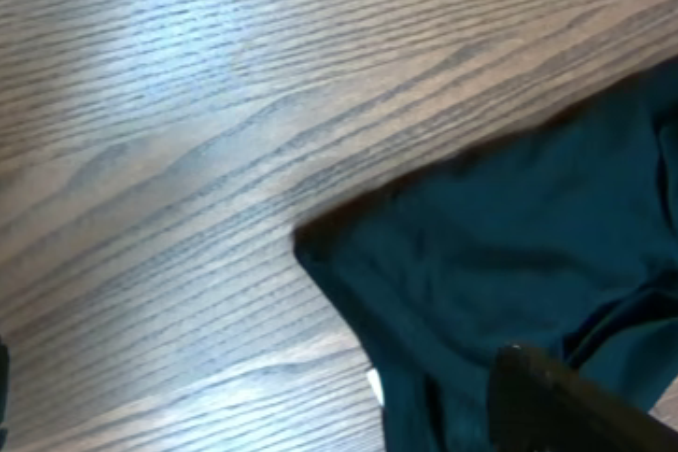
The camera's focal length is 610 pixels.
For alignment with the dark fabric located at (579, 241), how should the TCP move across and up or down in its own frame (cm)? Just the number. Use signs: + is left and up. -16.9, -10.8
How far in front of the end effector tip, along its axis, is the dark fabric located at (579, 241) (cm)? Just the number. 18.7
